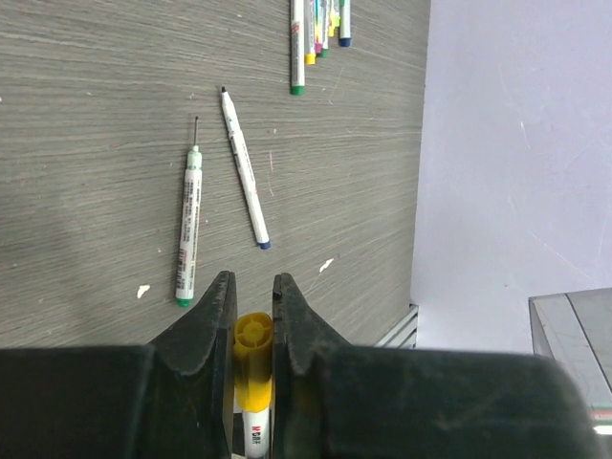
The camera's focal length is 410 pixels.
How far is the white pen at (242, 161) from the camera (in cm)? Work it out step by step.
Physical span ≈ 13.0 cm
Opposite edges: (223, 87), (265, 249)
Span in the image = sqrt((265 - 223)^2 + (249 - 87)^2) = 167 px
Depth = focal length * physical span / span in the image = 410 * 13.0 / 167 = 31.9 cm
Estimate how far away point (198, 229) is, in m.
0.291
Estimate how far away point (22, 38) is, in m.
0.189
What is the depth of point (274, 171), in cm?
35.1
